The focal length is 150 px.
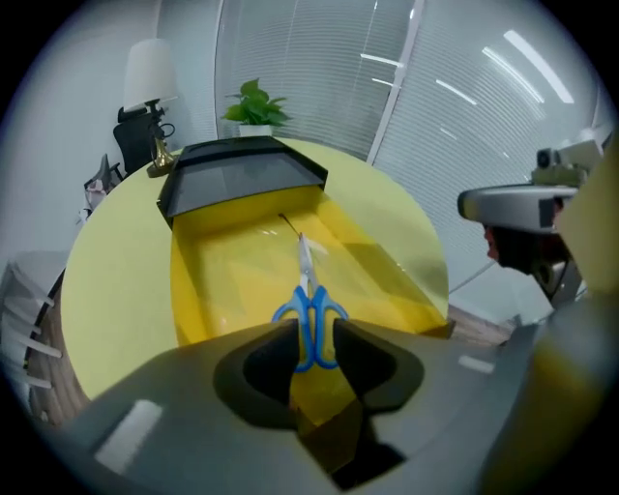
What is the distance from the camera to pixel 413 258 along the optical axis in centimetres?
23.0

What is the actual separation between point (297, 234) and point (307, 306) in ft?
0.330

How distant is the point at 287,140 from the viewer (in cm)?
61.0

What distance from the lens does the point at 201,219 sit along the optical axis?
0.505 ft

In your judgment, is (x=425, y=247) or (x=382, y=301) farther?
(x=425, y=247)

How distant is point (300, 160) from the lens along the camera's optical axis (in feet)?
0.746

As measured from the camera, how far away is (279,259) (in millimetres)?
172

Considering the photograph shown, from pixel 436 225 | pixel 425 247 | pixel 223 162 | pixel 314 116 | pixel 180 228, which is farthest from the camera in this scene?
pixel 436 225

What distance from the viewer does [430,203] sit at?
64.1 cm

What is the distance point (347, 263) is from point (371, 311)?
0.217ft

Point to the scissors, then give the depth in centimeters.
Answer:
(309, 306), 14.5 centimeters

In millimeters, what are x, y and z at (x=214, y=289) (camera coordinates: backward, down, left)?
(-134, 45, 102)

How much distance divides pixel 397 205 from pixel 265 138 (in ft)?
1.217

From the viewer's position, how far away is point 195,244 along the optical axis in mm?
159

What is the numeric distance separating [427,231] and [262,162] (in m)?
0.381

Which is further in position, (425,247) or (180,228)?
(425,247)

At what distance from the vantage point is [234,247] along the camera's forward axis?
0.558 ft

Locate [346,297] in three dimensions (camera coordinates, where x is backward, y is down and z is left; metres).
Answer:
(-0.155, 0.056, -0.039)
